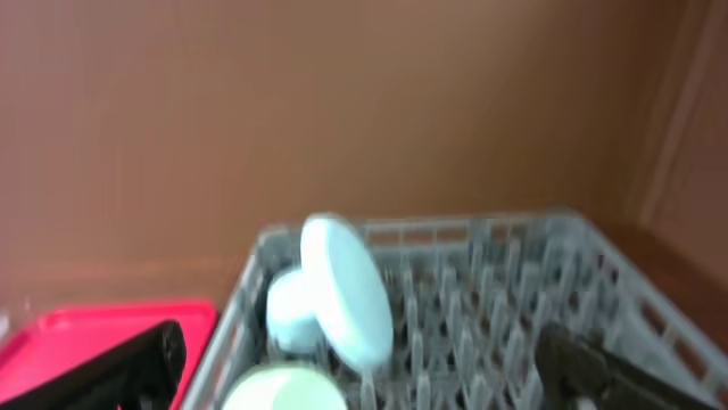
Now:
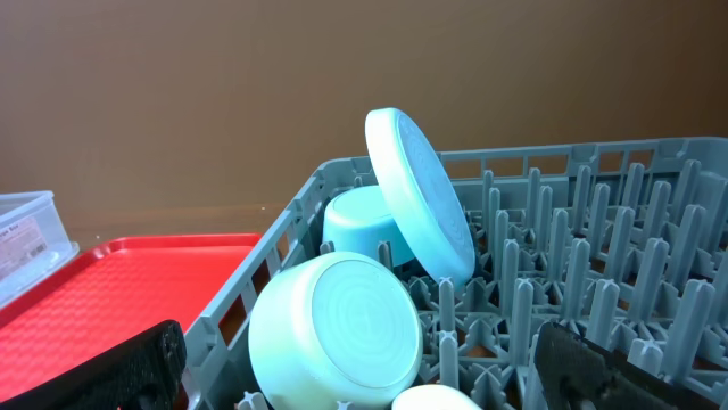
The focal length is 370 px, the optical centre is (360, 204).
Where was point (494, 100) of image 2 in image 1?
[410, 172]
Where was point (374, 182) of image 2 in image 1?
hidden
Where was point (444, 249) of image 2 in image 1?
[365, 351]
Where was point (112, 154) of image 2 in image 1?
[36, 216]
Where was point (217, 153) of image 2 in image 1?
[154, 215]
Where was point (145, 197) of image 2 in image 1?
[75, 256]
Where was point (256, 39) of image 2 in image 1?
[192, 116]
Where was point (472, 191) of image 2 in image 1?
[393, 258]
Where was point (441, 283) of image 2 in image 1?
[364, 384]
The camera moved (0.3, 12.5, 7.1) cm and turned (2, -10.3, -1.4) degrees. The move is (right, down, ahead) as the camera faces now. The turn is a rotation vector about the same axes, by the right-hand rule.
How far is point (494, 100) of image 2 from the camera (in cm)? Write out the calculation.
Match in image 1: (410, 172)
Lens distortion: small
With the camera's turn undone = (410, 172) rotated by (-2, 10.3, 1.4) degrees = (481, 186)
Disparity in y = 186 - 100 = 86 px
Pixels from centre = 186 - 204 = -18 px
Depth = (focal length * move down - pixels from centre * move ahead) / disparity = (370 * 12.5 - (-18) * 7.1) / 86 = (4625 - (-127.8)) / 86 = 4752.8 / 86 = 55.3 cm
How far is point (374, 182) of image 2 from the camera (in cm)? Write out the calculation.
Match in image 1: hidden, so can't triangulate
Depth ~ 52.6 cm
